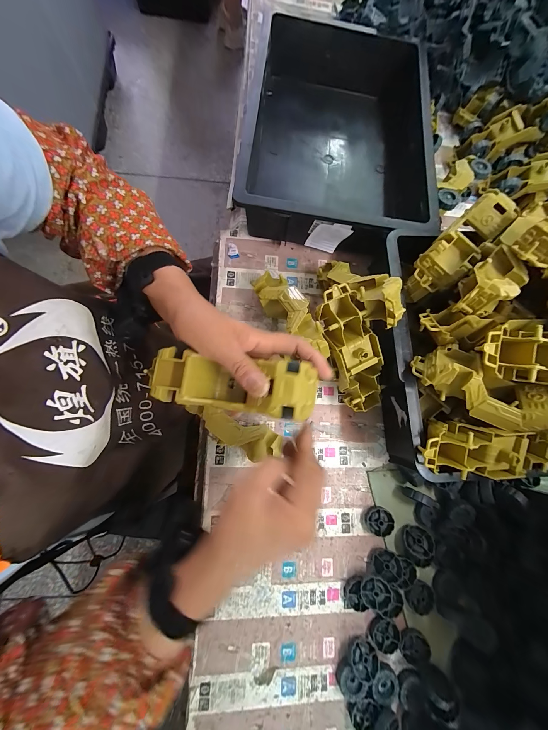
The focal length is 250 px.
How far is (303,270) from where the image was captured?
1.486 feet

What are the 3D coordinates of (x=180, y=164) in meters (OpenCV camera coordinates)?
(-0.501, -1.074, 1.360)

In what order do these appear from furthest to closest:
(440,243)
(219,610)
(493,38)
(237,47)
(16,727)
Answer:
(237,47) → (493,38) → (219,610) → (440,243) → (16,727)

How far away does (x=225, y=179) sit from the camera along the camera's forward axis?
53.88 inches

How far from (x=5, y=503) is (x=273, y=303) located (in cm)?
33.4

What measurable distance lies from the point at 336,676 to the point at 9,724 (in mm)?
345

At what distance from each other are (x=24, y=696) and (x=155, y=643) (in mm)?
102

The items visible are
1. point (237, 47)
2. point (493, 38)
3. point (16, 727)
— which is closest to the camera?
point (16, 727)

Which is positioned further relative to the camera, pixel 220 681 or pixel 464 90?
pixel 464 90

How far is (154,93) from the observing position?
58.29 inches

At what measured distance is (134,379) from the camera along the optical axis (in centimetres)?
34.0

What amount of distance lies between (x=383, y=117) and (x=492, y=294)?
593mm

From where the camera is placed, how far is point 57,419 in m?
0.230

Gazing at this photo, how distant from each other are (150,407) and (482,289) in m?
0.427

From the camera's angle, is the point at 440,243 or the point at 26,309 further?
the point at 440,243

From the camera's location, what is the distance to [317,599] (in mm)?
353

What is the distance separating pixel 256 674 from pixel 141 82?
2.415m

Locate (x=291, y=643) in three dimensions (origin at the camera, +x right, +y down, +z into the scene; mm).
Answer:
(24, 370, 338)

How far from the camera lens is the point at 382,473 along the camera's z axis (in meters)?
0.395

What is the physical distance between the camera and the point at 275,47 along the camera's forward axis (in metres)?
0.527

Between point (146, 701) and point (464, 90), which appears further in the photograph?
point (464, 90)

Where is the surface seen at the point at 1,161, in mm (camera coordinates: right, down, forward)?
(-229, -172, 214)

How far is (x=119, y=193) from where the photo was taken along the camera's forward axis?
26.8cm
